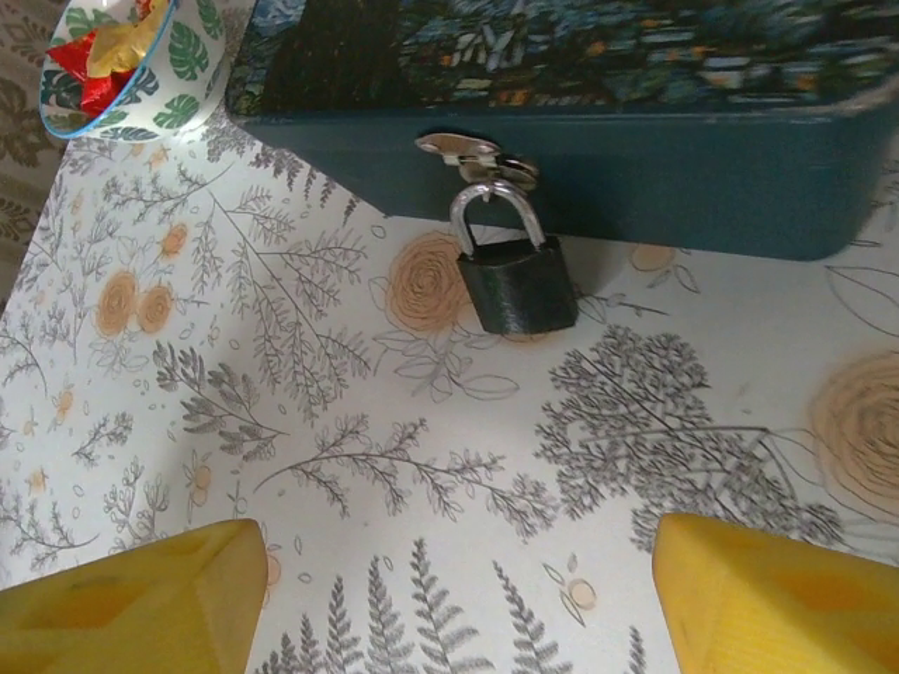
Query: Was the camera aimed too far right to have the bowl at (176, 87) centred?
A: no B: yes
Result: B
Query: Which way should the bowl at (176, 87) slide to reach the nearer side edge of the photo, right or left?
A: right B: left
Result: B
